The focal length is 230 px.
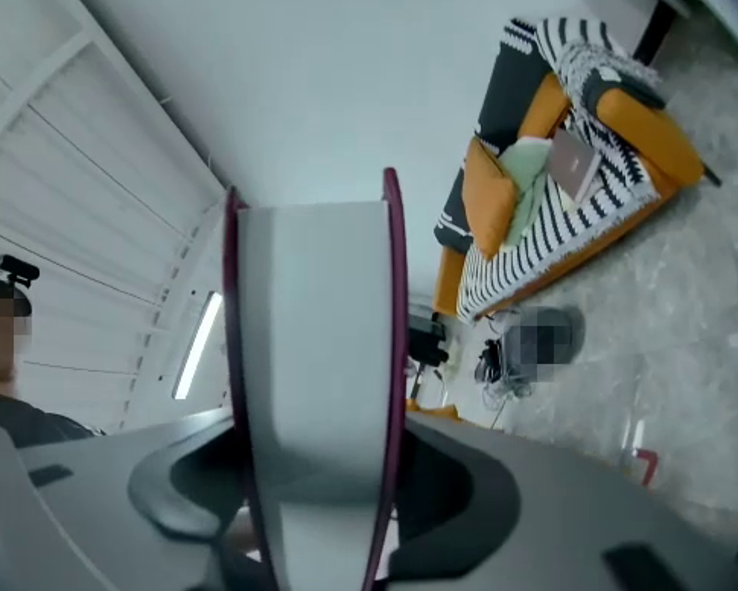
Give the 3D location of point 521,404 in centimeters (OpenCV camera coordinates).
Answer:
(89.5, 60.3, 117.8)

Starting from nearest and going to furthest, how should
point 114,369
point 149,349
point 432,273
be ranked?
point 114,369 → point 149,349 → point 432,273

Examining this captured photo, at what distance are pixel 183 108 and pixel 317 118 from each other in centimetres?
107.4

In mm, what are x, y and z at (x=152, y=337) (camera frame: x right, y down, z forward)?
(-2046, 404, 1582)

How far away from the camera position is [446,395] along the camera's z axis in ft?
7.59

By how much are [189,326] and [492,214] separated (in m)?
2.90

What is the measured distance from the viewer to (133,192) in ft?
3.69

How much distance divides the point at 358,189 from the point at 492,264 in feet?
3.76

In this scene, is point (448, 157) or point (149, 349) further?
point (149, 349)

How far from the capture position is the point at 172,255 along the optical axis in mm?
1699

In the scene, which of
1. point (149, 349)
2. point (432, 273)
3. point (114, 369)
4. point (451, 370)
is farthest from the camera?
point (432, 273)

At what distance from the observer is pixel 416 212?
1.86 meters

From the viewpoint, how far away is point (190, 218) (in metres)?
1.81

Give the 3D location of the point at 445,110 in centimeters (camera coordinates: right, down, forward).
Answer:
(43.0, -94.0, 101.5)

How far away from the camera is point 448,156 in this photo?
1.28m

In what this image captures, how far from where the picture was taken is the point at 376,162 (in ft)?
4.84

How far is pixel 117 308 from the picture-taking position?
1197 millimetres

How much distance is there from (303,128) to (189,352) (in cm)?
222.4

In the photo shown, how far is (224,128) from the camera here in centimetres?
129.4

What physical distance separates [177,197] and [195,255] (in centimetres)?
60.2

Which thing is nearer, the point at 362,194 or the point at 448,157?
the point at 448,157

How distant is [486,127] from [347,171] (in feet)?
3.24

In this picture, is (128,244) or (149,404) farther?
(149,404)
